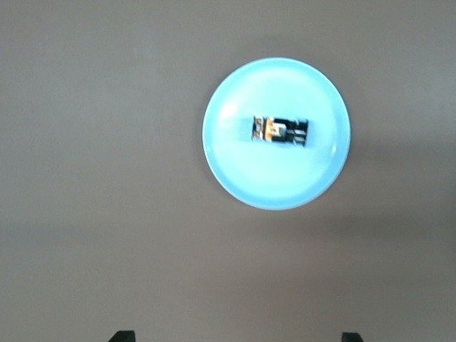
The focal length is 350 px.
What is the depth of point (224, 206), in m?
0.483
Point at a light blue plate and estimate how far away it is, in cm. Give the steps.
Location: (272, 175)
Opposite edges: (223, 186), (329, 81)
Size in the image = √((329 - 223)² + (186 - 81)²) = 149 px
Real size ≈ 18.7 cm
Distance from the camera = focal length · real size / size in the image = 350 · 18.7 / 149 = 43.9 cm
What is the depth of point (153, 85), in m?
0.441
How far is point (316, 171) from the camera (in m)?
0.465
